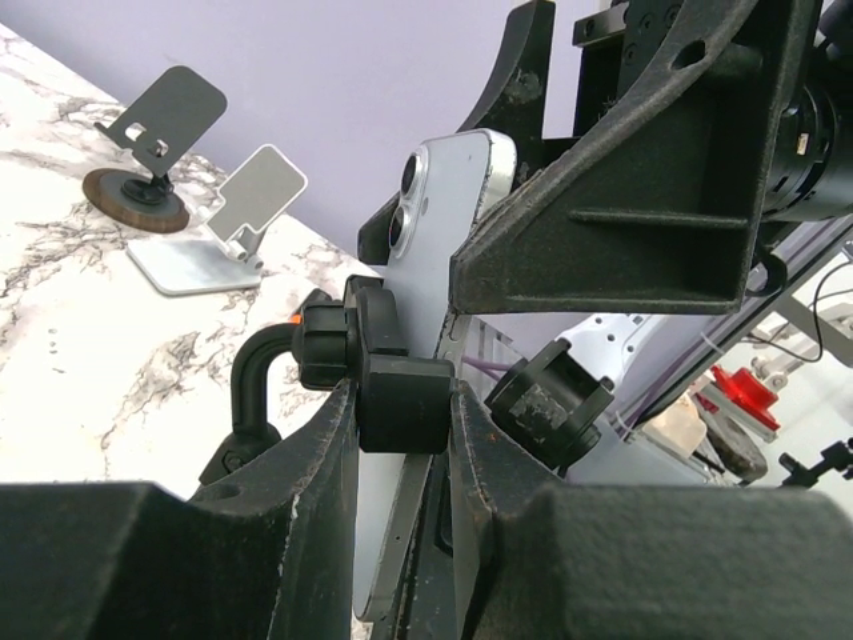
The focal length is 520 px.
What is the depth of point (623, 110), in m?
0.127
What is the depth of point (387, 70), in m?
0.626
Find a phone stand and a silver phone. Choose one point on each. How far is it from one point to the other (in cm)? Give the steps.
Phone stand: at (232, 250), depth ~ 45.9 cm
Silver phone: at (457, 174), depth ~ 13.9 cm
Difference across the image ~ 18.4 cm
Depth difference = 45.9 - 13.9 = 32.0 cm
Total distance = sqrt(difference across the image**2 + depth difference**2) = sqrt(18.4**2 + 32.0**2) = 36.9 cm
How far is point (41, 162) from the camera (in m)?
0.468
